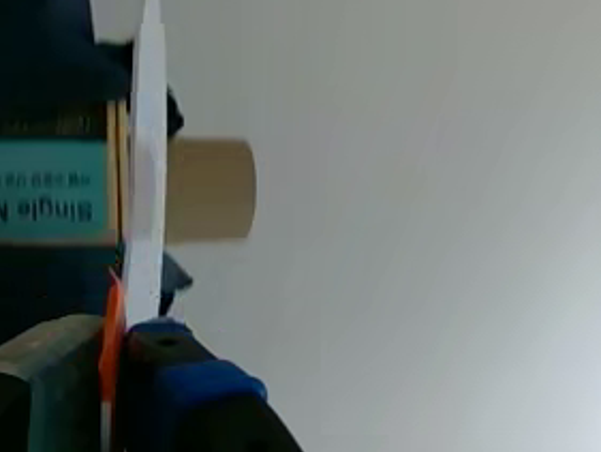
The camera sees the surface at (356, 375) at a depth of 1.54 m.
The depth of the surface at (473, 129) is 1.17 m.
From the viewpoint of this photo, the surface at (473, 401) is 1.60 m away.
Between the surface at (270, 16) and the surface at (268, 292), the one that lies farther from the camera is the surface at (268, 292).
